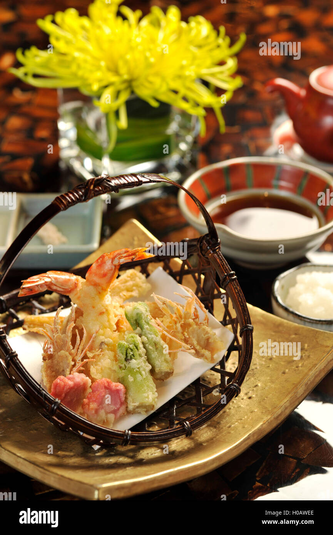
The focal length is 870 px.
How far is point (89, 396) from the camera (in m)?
0.541
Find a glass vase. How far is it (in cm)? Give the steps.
Pixel: (127, 145)
Endpoints: (59, 131), (193, 145)
Size in the image = sqrt((193 - 59)^2 + (145 - 131)^2) = 135 px
Actual size ≈ 12.9 cm
Depth = focal length * actual size / size in the image = 870 * 12.9 / 135 = 83.1 cm
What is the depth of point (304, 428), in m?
0.590
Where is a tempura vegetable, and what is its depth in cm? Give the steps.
Pixel: (150, 340)
Endpoints: (133, 303), (167, 378)
Size in the image = sqrt((167 - 133)^2 + (378 - 303)^2) = 82 px
Actual size ≈ 5.3 cm
Depth = focal length * actual size / size in the image = 870 * 5.3 / 82 = 56.2 cm
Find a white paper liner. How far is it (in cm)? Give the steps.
Pixel: (163, 388)
Endpoints: (20, 359), (232, 340)
Size in the image = sqrt((232 - 20)^2 + (359 - 340)^2) = 213 px
Actual size ≈ 14.4 cm
Depth = focal length * actual size / size in the image = 870 * 14.4 / 213 = 58.8 cm
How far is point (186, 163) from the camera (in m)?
0.870
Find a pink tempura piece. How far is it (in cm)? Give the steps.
Pixel: (105, 402)
Endpoints: (94, 422), (116, 382)
Size in the image = sqrt((116 - 94)^2 + (422 - 382)^2) = 46 px
Actual size ≈ 2.8 cm
Depth = focal length * actual size / size in the image = 870 * 2.8 / 46 = 53.0 cm
